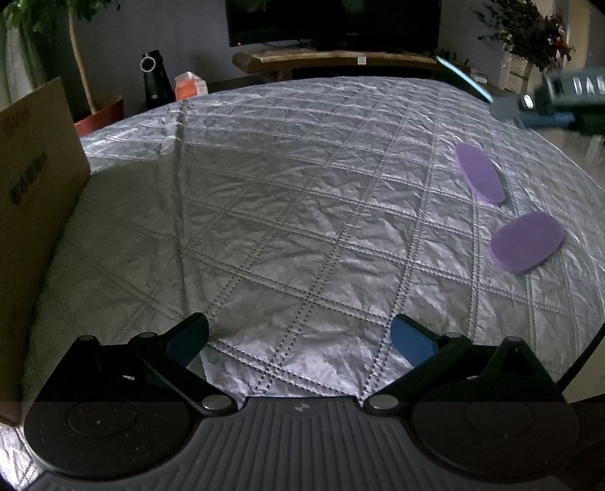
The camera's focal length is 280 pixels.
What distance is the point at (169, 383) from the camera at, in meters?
~0.066 m
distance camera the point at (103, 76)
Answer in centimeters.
~83.4 cm
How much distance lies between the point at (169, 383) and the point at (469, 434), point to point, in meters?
~0.075 m
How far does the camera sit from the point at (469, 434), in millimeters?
~42 mm
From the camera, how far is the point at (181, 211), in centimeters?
~22.3 cm
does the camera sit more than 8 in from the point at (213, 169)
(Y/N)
Y
